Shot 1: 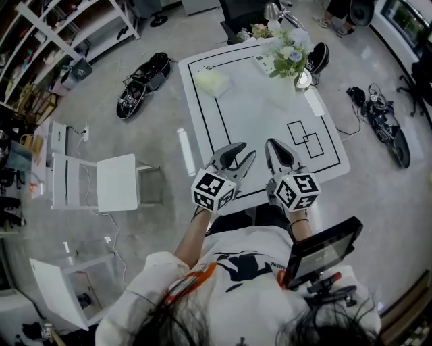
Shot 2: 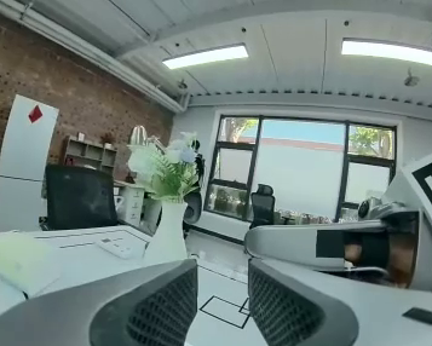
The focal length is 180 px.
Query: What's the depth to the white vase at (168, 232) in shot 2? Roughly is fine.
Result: Approx. 0.4 metres.
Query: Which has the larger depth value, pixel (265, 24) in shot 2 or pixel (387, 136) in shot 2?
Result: Pixel (387, 136) in shot 2.
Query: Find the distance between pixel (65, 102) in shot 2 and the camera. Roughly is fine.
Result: Approx. 2.1 metres.
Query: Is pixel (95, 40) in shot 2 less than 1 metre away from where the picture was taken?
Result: No.
